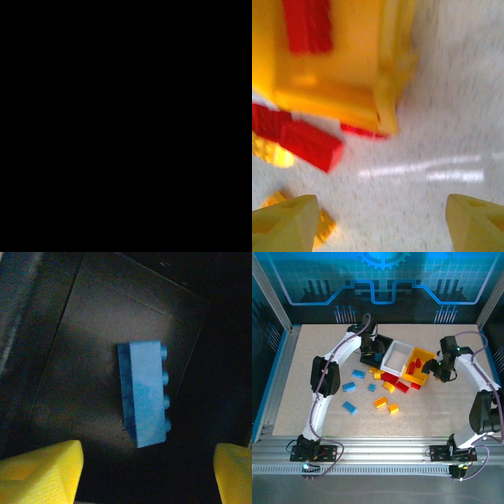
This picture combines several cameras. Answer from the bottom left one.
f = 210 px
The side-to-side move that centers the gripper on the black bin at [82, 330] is 4.5 cm to the left.
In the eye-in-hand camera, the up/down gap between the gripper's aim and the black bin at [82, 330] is 3.8 cm up.
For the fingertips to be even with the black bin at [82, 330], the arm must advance 7.0 cm.
